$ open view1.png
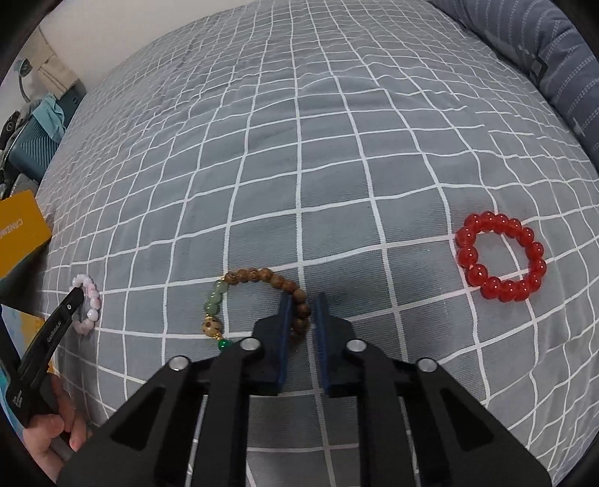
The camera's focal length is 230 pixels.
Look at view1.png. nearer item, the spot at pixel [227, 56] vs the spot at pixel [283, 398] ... The spot at pixel [283, 398]
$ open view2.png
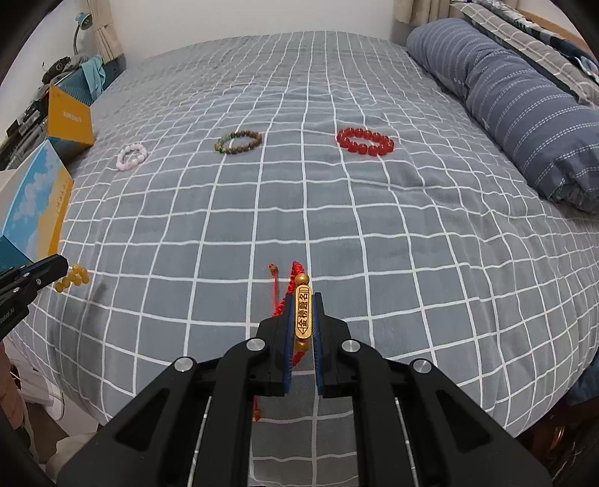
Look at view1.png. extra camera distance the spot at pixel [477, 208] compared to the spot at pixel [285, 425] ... 1.2 inches
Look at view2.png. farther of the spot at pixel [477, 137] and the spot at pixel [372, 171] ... The spot at pixel [477, 137]
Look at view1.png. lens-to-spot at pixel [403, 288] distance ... 4.7 inches
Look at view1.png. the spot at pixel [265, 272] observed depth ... 5.1 inches
